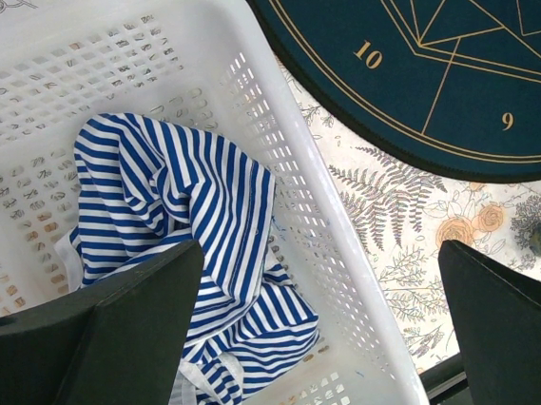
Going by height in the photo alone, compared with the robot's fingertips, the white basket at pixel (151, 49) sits higher.
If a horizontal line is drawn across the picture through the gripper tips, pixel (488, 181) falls above it.
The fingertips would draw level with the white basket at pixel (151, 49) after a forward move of 6 inches.
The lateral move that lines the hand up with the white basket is 4 inches to the left.
